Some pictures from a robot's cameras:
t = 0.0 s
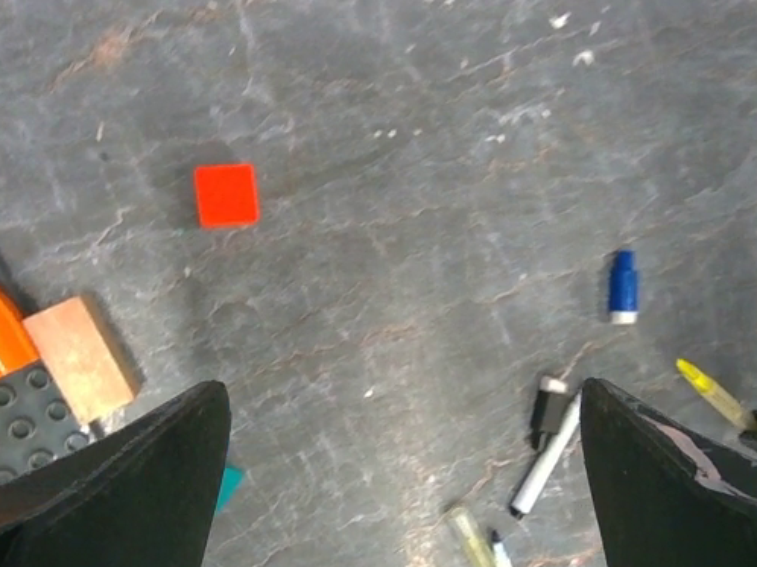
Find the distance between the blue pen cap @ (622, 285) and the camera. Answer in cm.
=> 36.8
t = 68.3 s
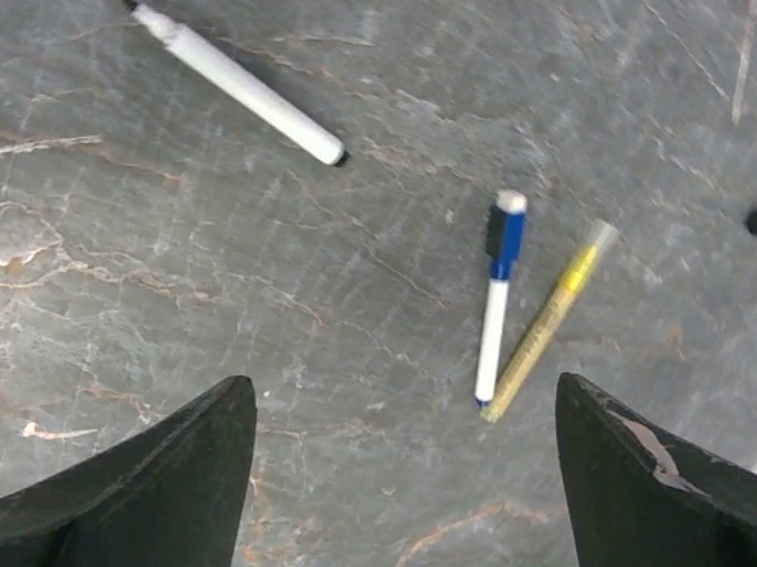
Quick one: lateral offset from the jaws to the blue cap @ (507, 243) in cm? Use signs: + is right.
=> +4.6
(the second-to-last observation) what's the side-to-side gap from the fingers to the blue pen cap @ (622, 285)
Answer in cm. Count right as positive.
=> +12.2
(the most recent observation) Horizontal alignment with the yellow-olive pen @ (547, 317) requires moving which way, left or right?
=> right
